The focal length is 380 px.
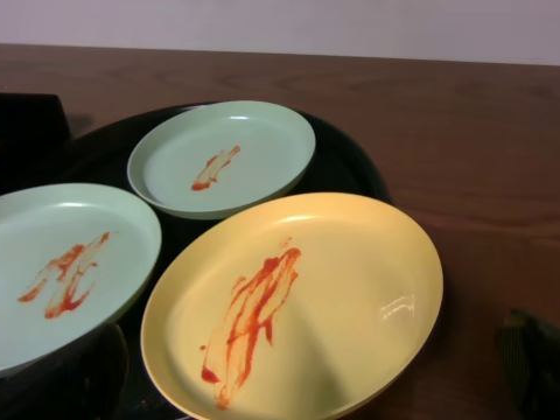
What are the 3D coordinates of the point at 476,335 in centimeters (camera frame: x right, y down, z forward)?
(12.5, 8.0, 23.2)

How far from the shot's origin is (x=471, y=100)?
1.461 feet

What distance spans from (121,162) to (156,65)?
0.274 meters

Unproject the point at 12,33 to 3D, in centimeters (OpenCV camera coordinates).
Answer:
(-52.1, -34.5, 76.3)

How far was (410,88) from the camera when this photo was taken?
1.580 feet

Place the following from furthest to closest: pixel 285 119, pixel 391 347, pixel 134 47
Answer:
pixel 134 47 > pixel 285 119 > pixel 391 347

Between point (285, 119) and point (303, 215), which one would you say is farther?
point (285, 119)

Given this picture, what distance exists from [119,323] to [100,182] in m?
0.188

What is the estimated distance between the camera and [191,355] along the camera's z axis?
0.226 meters

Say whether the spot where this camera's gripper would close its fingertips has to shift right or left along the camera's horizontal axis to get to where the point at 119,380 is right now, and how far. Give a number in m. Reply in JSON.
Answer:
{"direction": "left", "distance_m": 0.045}

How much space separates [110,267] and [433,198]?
271mm

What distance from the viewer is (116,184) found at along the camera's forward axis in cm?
38.5

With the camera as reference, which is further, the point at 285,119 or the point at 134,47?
the point at 134,47

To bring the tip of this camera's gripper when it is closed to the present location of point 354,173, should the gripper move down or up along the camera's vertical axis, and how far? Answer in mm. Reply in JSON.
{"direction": "up", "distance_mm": 69}

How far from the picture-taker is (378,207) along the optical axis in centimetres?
26.9

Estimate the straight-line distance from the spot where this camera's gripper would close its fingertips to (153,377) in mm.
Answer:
134

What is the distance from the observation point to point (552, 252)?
0.272 metres

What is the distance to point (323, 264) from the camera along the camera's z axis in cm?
26.1

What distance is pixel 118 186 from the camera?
383 millimetres

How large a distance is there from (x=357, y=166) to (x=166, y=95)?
0.314 m

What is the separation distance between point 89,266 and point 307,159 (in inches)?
7.97

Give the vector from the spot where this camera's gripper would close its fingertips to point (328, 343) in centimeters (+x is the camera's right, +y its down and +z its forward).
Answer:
(2.2, 4.0, 11.6)

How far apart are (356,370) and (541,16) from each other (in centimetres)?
51.9

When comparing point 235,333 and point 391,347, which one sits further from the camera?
point 235,333

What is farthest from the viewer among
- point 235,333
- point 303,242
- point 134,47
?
point 134,47

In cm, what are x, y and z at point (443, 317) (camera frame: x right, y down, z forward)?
(10.8, 7.1, 24.4)

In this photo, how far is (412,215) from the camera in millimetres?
316
